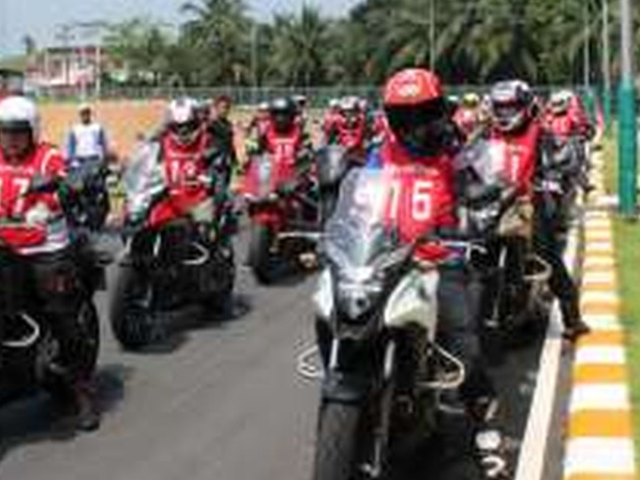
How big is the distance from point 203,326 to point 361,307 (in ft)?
21.9

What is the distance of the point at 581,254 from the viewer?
1748 centimetres

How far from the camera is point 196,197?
1308cm

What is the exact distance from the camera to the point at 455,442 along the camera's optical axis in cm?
863

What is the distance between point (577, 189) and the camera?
72.0ft

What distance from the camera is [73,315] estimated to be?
31.3 ft

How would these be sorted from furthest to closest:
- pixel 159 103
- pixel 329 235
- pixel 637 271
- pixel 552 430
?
pixel 159 103 > pixel 637 271 > pixel 552 430 > pixel 329 235

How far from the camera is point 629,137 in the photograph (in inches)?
870

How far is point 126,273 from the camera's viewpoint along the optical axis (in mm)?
11618

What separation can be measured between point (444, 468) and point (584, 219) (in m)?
14.2

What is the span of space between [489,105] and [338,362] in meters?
6.11

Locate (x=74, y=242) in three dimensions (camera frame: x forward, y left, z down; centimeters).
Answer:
(975, 141, 2)

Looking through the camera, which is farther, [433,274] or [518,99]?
[518,99]

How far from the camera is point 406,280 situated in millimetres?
6807

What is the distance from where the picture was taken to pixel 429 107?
7.69m

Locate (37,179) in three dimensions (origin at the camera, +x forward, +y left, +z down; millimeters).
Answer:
(9345, 1548, -331)

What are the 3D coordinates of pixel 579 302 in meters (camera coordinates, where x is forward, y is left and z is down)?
(12.85, -1.97, 0.47)

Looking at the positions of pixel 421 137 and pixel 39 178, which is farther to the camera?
pixel 39 178

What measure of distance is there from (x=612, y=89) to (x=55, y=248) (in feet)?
200

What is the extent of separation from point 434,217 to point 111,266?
6.32 m

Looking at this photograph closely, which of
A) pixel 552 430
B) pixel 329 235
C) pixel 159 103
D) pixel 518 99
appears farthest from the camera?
pixel 159 103

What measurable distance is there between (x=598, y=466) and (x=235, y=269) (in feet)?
25.3
